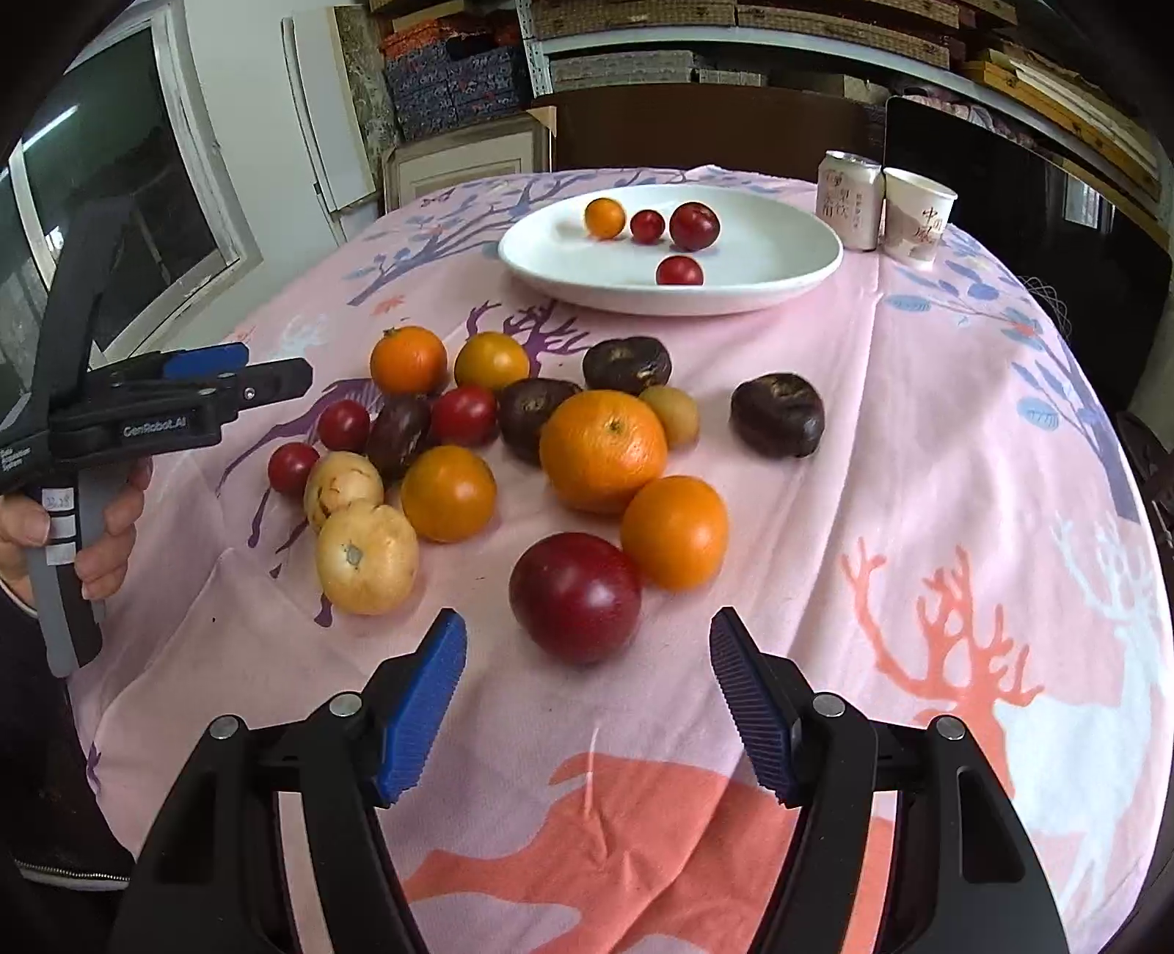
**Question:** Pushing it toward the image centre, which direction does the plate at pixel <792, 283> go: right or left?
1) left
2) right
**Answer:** 1

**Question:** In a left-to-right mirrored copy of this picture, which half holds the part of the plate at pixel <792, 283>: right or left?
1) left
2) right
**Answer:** 1

